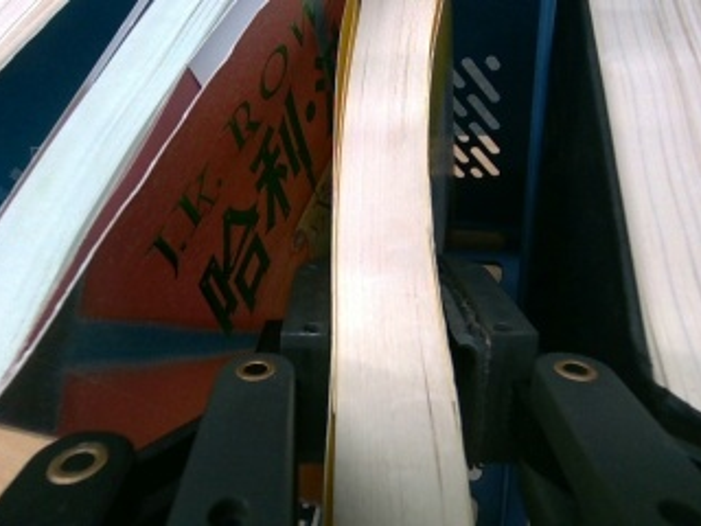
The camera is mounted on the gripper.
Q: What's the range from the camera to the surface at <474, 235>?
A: 32.5 centimeters
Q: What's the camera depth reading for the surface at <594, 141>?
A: 9.5 centimeters
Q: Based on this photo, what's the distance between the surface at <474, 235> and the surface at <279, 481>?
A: 29.3 centimeters
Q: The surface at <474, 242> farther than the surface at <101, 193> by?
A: 24.7 centimeters
